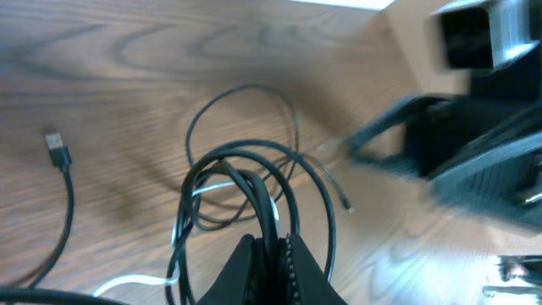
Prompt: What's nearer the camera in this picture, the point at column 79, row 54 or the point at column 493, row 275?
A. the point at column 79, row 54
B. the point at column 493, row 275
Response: A.

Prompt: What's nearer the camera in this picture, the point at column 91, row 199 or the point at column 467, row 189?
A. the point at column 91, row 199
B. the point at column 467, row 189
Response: B.

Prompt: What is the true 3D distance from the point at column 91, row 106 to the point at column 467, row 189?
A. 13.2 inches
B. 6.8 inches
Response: A.

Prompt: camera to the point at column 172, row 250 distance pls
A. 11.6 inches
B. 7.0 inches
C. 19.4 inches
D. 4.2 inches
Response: A.

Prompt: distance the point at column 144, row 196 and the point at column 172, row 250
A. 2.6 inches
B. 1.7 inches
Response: A.

